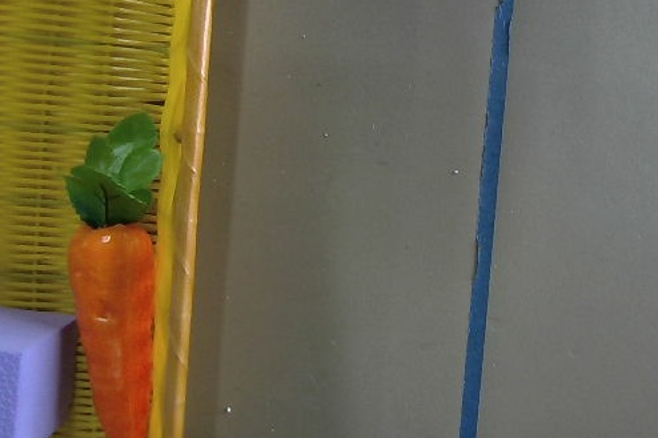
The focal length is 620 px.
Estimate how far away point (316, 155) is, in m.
0.352
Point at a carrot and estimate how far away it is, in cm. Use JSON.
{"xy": [112, 253], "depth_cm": 31.2}
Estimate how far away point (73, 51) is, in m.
0.340
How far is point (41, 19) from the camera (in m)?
0.339
